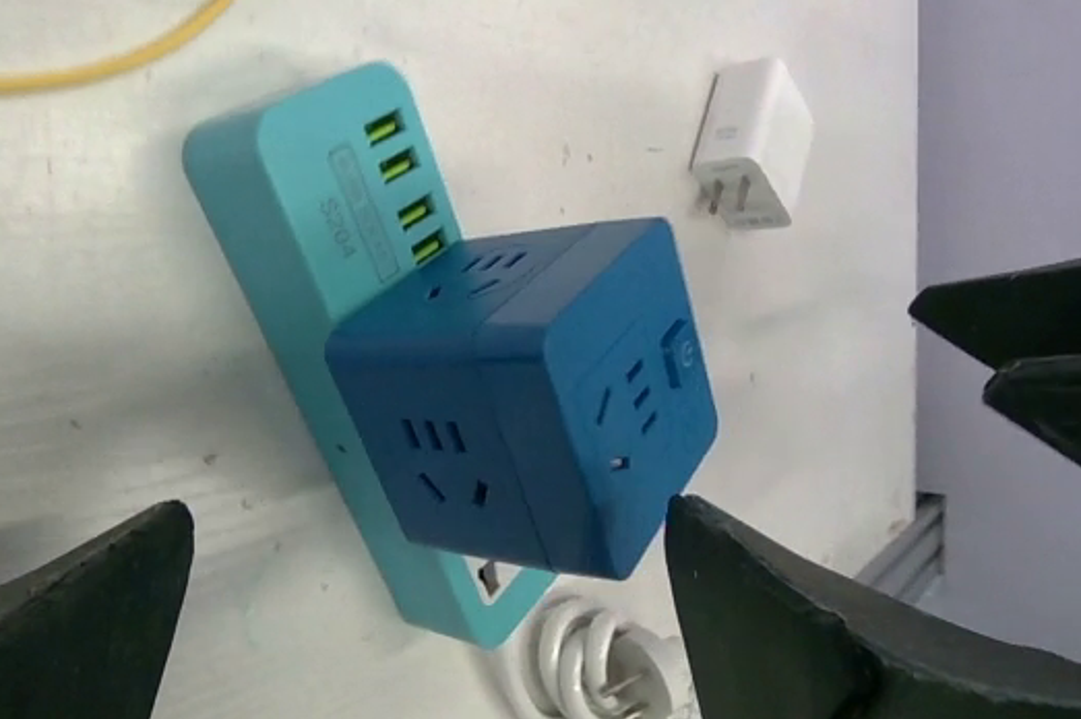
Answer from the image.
If a tracker's offset is estimated x minus true x (rightward positive), and it put the estimate on the teal power strip when the truth was the dark blue plug cube at <523, 383>, is the offset negative or positive? negative
Which piece, left or right, would the dark blue plug cube at <523, 383> land in if the picture were sliced top to bottom at a point between the teal power strip and the dark blue plug cube at <523, 383>? right
